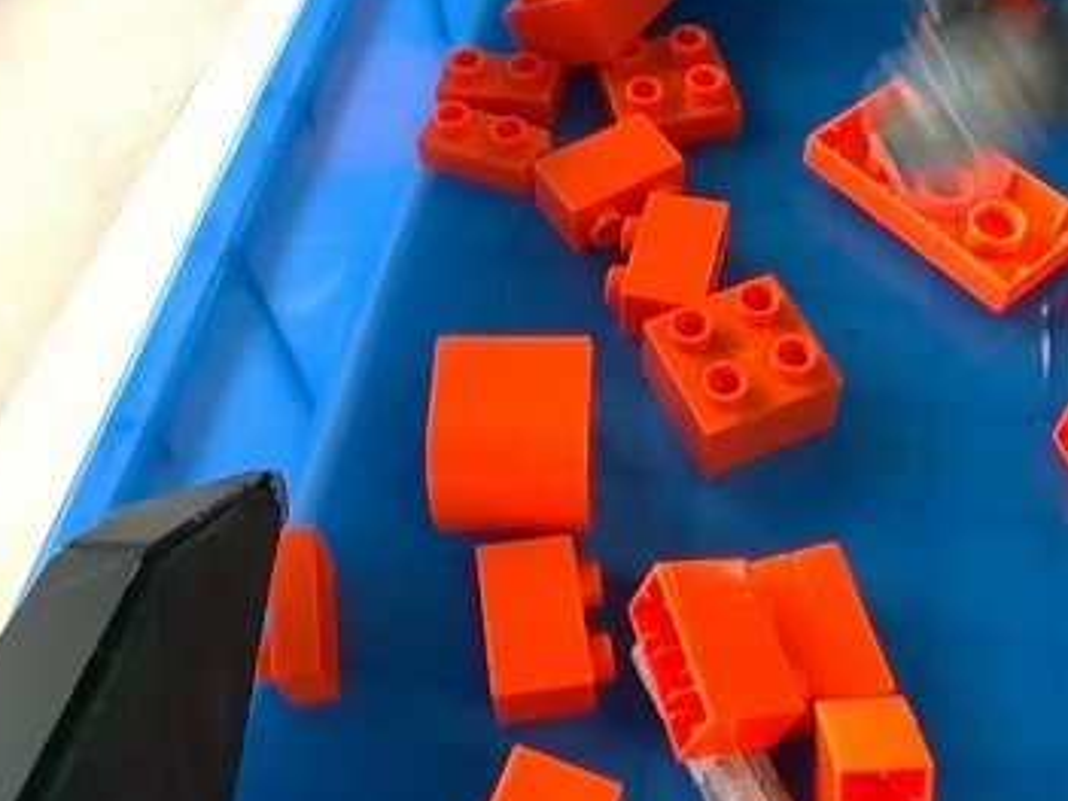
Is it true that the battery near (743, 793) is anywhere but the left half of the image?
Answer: yes
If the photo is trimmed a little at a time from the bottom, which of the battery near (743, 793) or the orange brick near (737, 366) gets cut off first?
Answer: the battery
